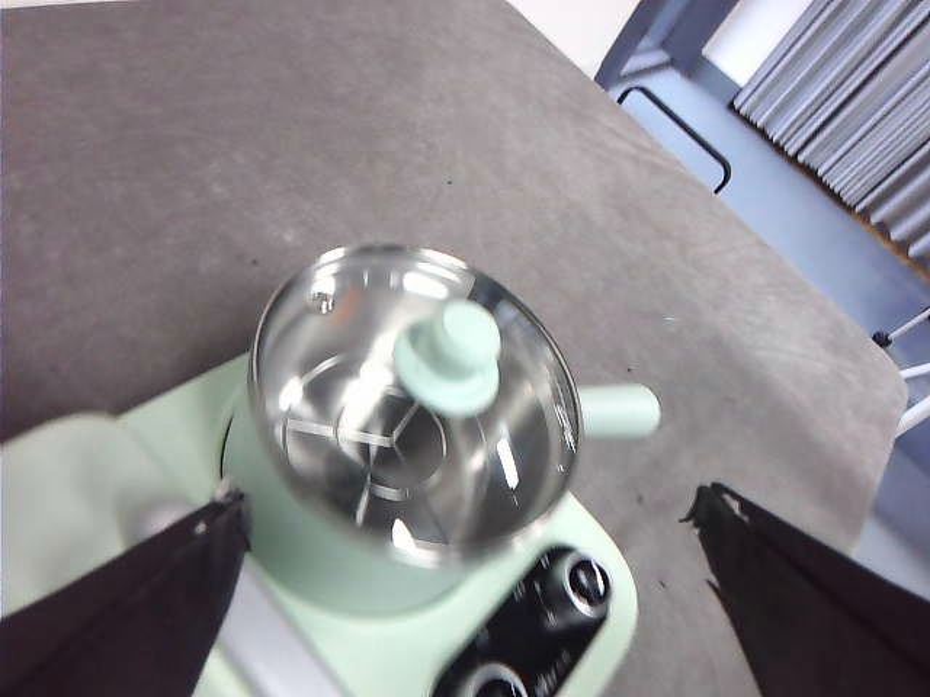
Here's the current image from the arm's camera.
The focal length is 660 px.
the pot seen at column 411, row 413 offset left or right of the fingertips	0.030 m left
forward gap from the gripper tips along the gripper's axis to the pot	0.166 m
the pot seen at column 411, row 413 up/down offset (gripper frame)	0.061 m down
